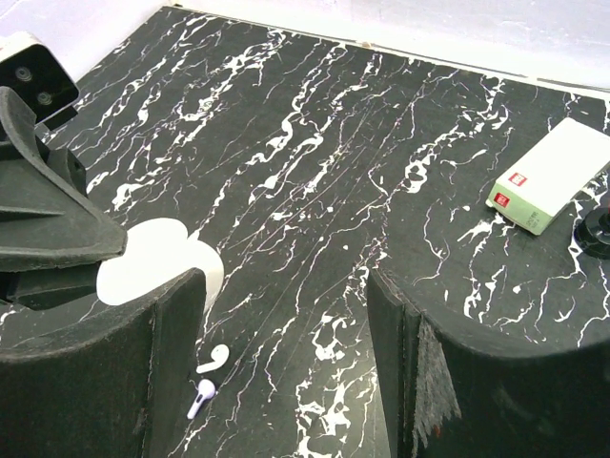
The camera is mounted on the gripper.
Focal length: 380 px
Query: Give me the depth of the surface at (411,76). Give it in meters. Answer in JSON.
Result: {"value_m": 0.478}
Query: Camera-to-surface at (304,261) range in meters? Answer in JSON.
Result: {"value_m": 0.372}
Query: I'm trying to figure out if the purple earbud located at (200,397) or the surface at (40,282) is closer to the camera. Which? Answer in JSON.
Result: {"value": "surface at (40,282)"}
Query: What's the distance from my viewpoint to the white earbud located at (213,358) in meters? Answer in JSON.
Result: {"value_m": 0.332}
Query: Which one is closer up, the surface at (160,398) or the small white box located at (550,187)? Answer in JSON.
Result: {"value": "surface at (160,398)"}
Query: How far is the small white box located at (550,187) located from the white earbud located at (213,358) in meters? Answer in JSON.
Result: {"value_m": 0.331}
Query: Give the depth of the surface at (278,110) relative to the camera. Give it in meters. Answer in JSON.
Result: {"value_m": 0.489}
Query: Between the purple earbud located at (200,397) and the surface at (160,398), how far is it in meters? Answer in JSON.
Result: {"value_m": 0.243}
